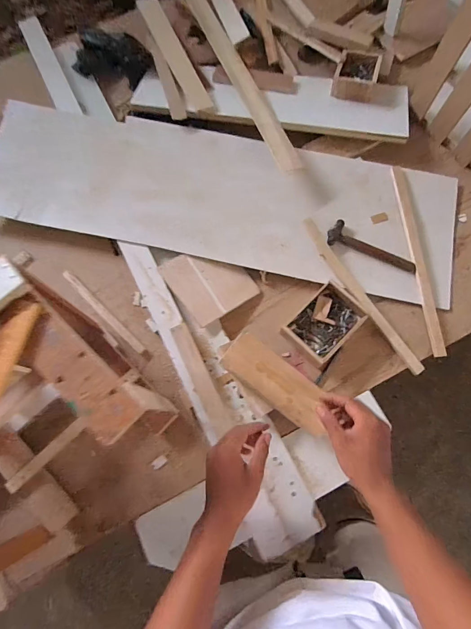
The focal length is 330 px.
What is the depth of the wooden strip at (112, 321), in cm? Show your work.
Endpoints: (62, 273), (147, 360)
Physical size ≈ 25.7 cm
Apparent size = √((147 − 62)² + (360 − 273)²) = 122 px
Distance = focal length × physical size ÷ apparent size = 330 × 25.7 ÷ 122 = 69.5 cm
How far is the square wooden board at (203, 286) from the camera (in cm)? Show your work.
Endpoints: (181, 254), (221, 318)
Physical size ≈ 15.9 cm
Apparent size = √((221 − 181)² + (318 − 254)²) = 75 px
Distance = focal length × physical size ÷ apparent size = 330 × 15.9 ÷ 75 = 70.0 cm
